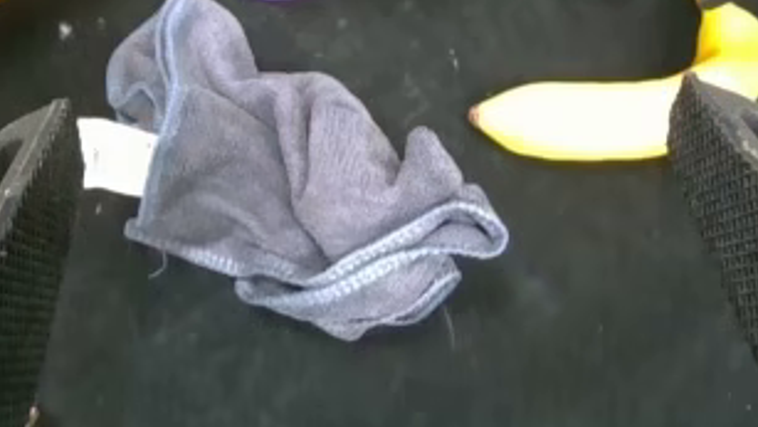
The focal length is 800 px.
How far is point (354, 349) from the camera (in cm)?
31.0
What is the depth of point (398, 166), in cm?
29.1
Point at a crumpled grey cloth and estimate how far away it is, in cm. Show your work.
Location: (287, 171)
Edges: (107, 81), (452, 288)
Size in the image = √((452 - 107)² + (288 - 81)²) = 402 px
Real size ≈ 15.6 cm
Distance from the camera = focal length × real size / size in the image = 800 × 15.6 / 402 = 31.0 cm
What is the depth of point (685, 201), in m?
0.384
